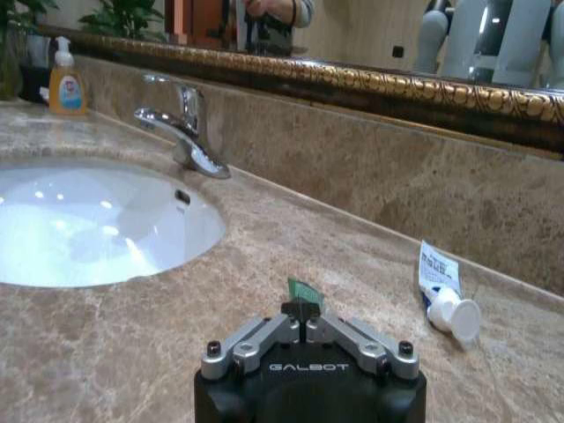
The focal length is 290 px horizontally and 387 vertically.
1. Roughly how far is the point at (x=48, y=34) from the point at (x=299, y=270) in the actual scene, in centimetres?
They're about 111.0 centimetres apart.
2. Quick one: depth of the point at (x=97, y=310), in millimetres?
About 234 millimetres.
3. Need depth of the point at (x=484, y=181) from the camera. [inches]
Maybe 15.0 inches.
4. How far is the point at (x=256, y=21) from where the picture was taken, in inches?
46.5 inches, roughly.
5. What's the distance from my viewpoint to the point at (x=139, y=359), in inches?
Approximately 7.9 inches.
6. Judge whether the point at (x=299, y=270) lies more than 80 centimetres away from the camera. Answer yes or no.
No
